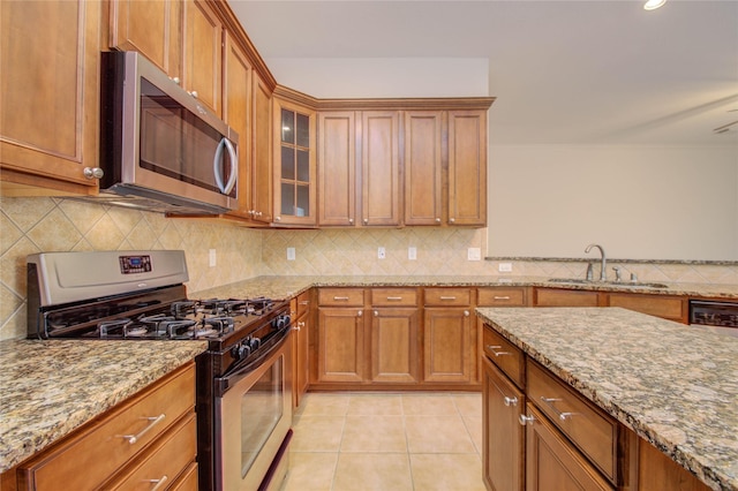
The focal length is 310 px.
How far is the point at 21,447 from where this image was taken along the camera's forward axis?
477mm

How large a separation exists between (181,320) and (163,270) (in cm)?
51

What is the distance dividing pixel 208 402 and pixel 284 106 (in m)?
2.26

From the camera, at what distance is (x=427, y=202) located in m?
2.69

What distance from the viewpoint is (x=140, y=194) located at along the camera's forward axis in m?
1.05

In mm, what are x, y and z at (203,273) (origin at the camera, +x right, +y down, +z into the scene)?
(-1115, 190, 2100)

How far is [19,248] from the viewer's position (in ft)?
3.37

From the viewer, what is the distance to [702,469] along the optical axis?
43 cm

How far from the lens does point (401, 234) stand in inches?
118

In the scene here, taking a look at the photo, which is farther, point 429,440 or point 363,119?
point 363,119

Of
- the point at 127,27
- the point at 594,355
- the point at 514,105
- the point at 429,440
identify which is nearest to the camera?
the point at 594,355

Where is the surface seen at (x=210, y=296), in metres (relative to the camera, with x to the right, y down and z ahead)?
(-0.96, 0.31, 1.89)

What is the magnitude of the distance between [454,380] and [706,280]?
231cm

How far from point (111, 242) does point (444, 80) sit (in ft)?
9.45

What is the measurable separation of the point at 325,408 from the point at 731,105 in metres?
5.52

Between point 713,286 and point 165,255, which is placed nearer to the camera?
point 165,255

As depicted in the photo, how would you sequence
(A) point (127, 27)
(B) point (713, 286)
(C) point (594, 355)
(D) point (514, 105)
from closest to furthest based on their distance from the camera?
(C) point (594, 355) → (A) point (127, 27) → (B) point (713, 286) → (D) point (514, 105)

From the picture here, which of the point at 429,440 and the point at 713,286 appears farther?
the point at 713,286

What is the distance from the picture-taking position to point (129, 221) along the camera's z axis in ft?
4.85

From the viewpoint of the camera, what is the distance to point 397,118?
2684 mm

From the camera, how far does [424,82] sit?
2955mm

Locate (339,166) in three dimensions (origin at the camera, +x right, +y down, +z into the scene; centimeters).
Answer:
(-25, -68, 270)

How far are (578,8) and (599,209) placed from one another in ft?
12.2
